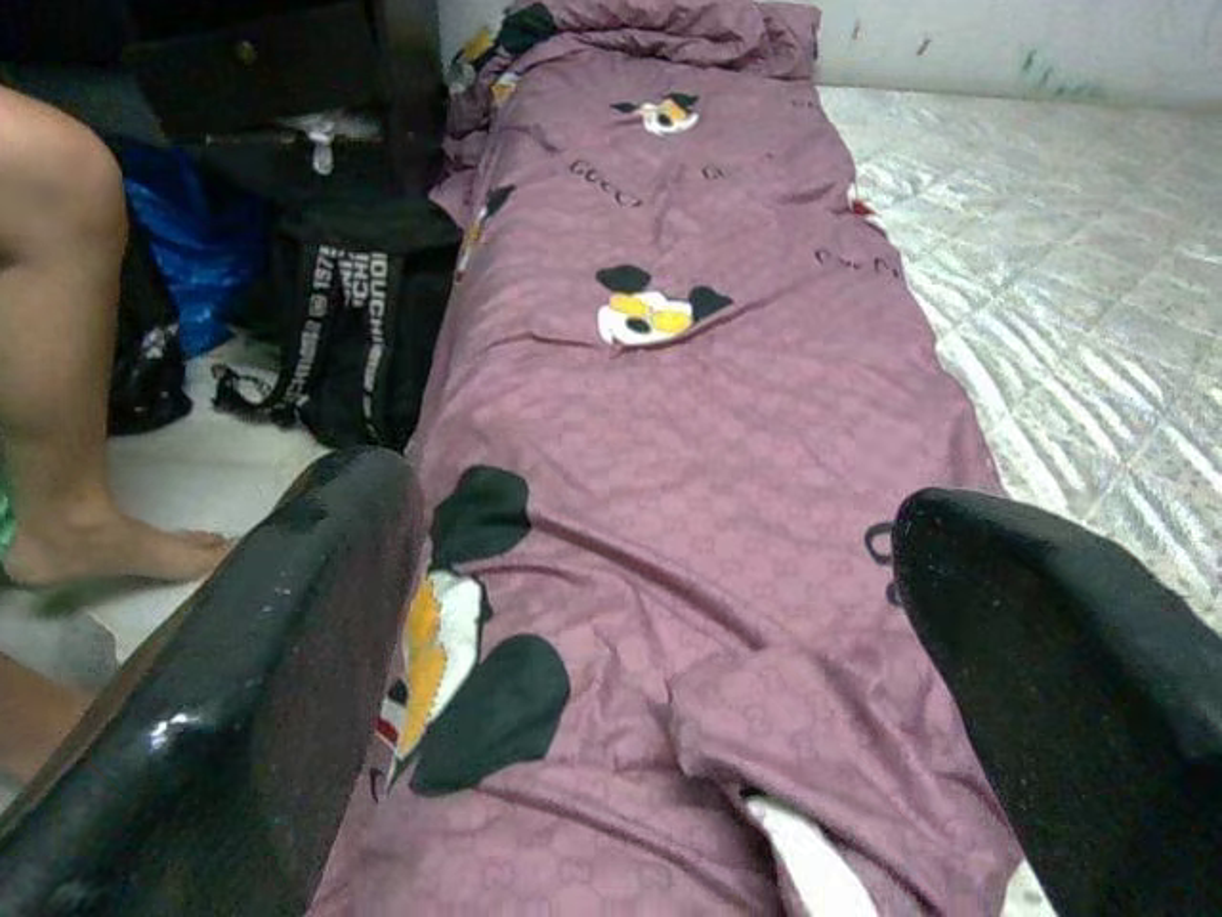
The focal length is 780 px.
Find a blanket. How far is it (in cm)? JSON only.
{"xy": [707, 497], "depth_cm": 54.8}
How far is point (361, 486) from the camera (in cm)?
8.5
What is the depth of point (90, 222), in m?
0.707
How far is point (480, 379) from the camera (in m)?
0.652
